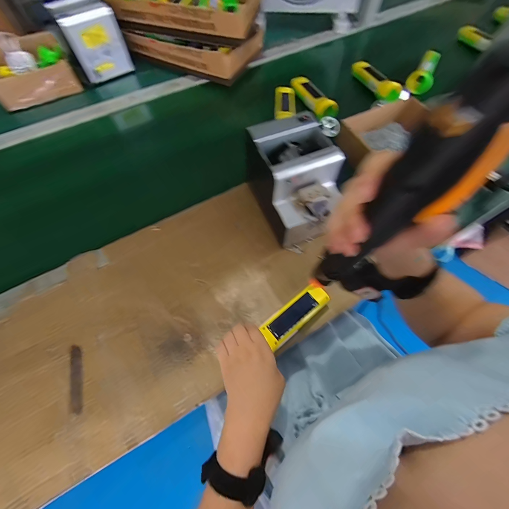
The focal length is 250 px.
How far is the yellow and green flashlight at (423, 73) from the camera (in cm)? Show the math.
Opposite edges: (440, 53), (411, 93)
Real size ~ 14.2 cm
Size in pixels = sqrt((440 - 411)**2 + (93 - 53)**2) = 49 px
Depth = focal length * real size / size in pixels = 250 * 14.2 / 49 = 72.4 cm
